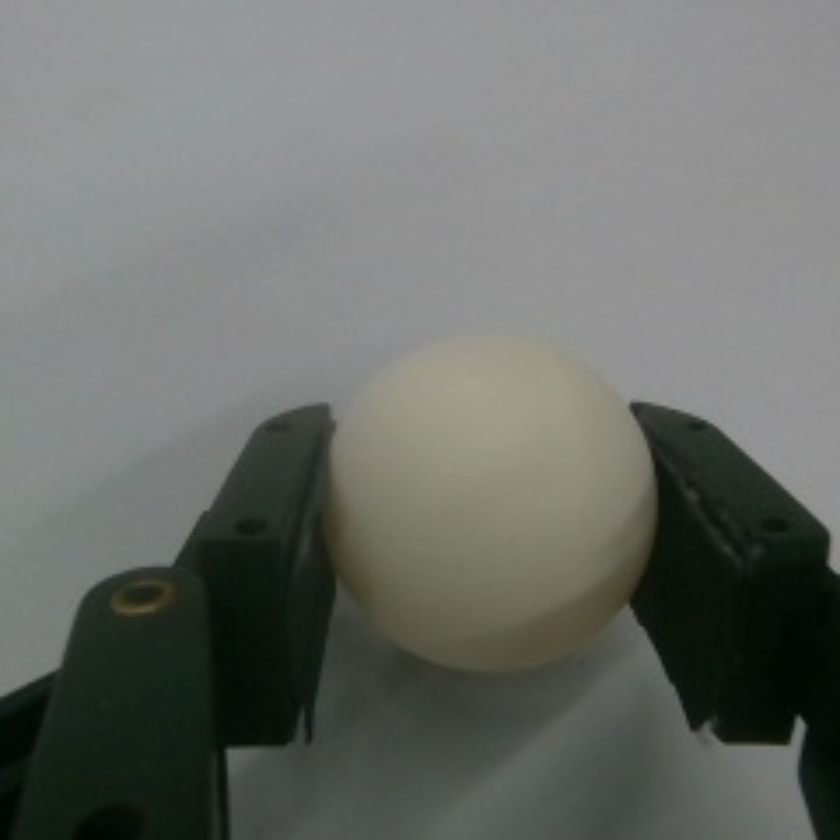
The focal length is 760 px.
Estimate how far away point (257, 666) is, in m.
0.07
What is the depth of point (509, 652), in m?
0.08
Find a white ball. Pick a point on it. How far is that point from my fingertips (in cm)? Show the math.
Where the fingertips would meet: pixel (470, 470), depth: about 11.4 cm
White ball: pixel (491, 509), depth: about 6.7 cm
Forward = object depth - fingertip depth = 6.7 - 11.4 = -4.7 cm
Right of the fingertips: about -0.2 cm
Down from the fingertips: about 0.0 cm
Distance = sqrt(forward^2 + right^2 + down^2) = sqrt((-4.7)^2 + (-0.2)^2 + 0.0^2) = 4.7 cm
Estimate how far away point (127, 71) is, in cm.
16.5
